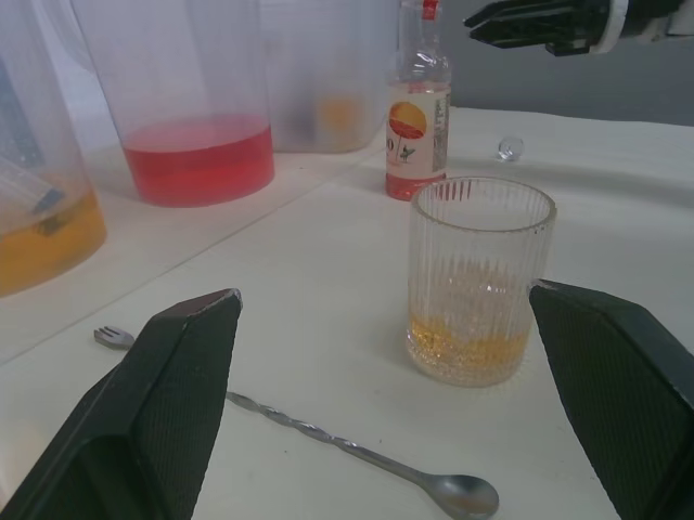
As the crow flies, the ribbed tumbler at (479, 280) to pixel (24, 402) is 26.0 cm.
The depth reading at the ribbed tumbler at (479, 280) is 19.8 cm.
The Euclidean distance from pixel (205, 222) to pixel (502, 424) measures 34.0 cm.
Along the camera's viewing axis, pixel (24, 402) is 24.1 cm out.
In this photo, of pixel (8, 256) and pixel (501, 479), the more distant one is pixel (8, 256).
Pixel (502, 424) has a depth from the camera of 20.7 cm.
